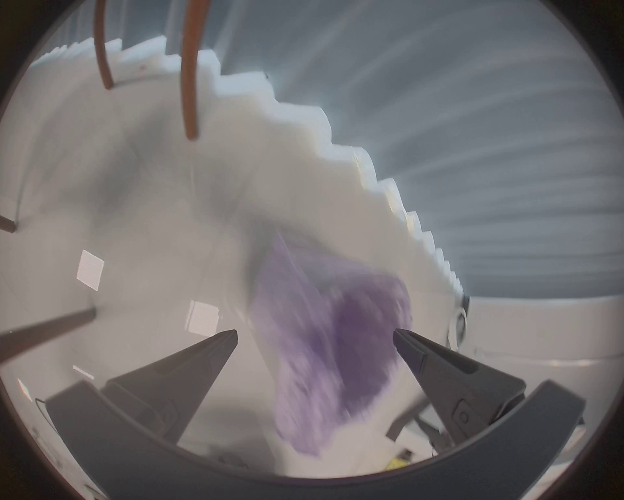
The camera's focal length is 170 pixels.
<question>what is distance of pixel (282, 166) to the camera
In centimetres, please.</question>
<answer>40.9</answer>
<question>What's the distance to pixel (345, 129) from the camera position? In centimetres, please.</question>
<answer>38.1</answer>
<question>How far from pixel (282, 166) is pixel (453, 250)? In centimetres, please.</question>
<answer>96.3</answer>
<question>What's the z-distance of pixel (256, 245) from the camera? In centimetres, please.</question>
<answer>36.4</answer>
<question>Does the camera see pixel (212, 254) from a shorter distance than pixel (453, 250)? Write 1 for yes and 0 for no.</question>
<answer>1</answer>
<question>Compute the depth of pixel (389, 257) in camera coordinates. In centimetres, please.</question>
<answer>68.1</answer>
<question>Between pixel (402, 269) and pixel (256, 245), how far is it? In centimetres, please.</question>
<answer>68.4</answer>
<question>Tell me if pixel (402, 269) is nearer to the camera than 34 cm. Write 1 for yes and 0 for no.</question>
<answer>0</answer>
